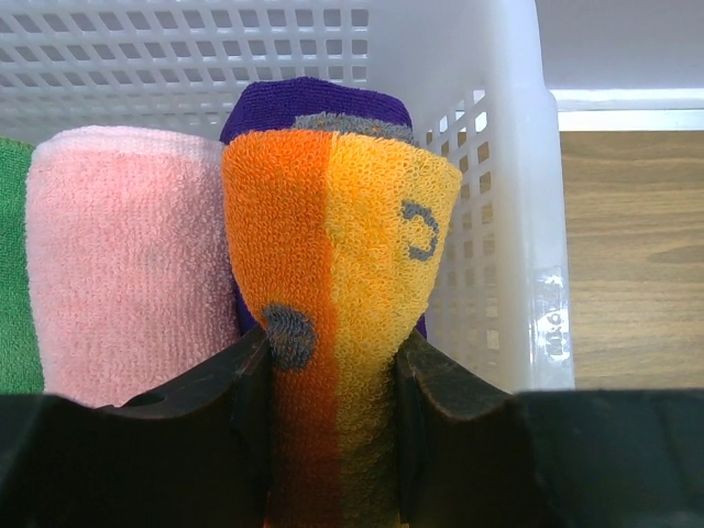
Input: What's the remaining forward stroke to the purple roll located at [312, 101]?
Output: Roughly 63 millimeters.
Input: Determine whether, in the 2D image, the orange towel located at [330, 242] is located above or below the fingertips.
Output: Above.
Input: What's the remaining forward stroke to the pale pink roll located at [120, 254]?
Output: Roughly 14 millimeters.
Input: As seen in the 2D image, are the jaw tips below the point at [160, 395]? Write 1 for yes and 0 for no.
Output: 0.
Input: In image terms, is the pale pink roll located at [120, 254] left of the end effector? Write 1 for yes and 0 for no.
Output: 1
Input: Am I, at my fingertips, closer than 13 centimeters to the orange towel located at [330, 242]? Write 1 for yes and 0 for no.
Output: 1
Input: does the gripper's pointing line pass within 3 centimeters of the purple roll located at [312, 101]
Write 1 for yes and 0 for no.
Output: 0
